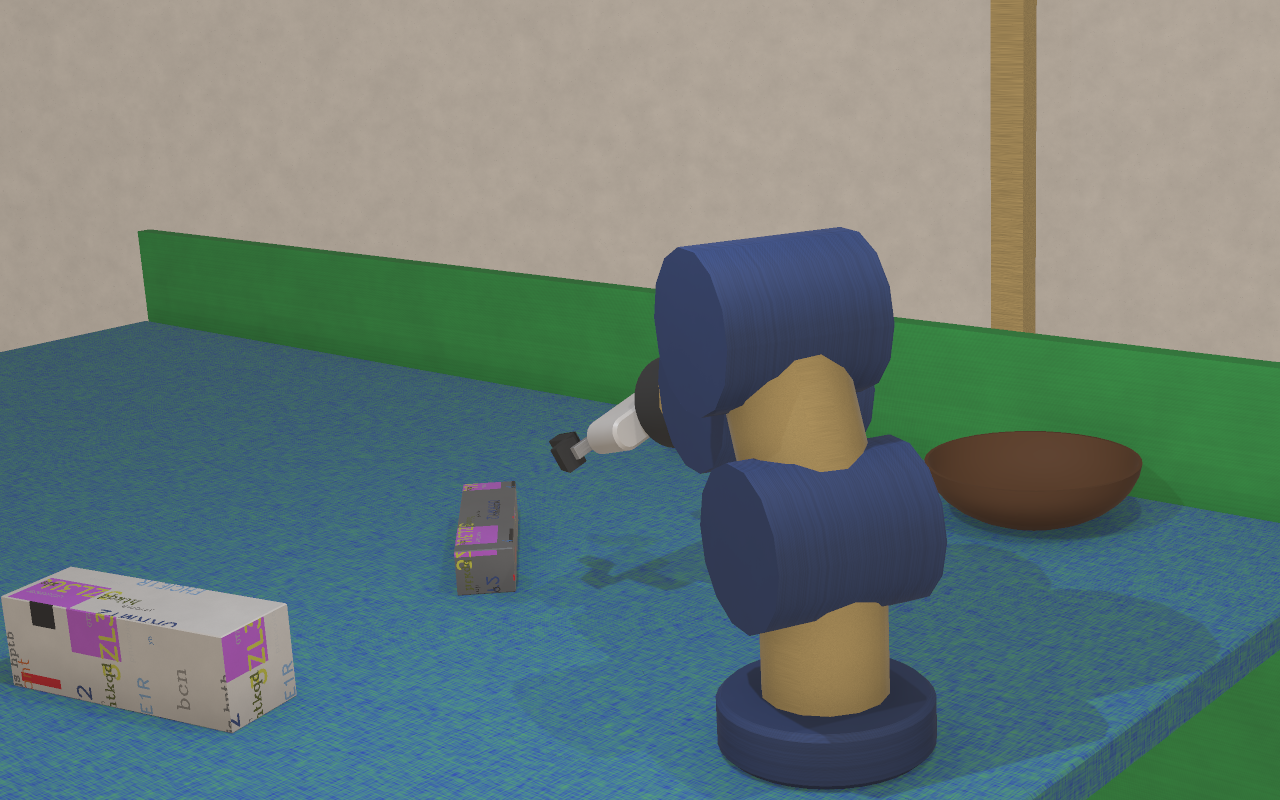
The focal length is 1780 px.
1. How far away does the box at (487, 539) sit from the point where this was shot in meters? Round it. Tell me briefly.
Along the camera's viewing axis, the box at (487, 539) is 1.4 meters out.
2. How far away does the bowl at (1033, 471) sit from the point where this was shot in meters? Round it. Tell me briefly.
Along the camera's viewing axis, the bowl at (1033, 471) is 1.6 meters out.
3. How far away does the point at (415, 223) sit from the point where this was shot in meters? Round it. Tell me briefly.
Along the camera's viewing axis, the point at (415, 223) is 4.1 meters out.
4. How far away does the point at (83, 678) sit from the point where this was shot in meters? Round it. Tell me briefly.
Along the camera's viewing axis, the point at (83, 678) is 1.2 meters out.
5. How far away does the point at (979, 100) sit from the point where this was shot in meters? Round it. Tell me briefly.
Along the camera's viewing axis, the point at (979, 100) is 3.7 meters out.
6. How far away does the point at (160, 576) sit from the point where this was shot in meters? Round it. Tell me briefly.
Along the camera's viewing axis, the point at (160, 576) is 1.5 meters out.
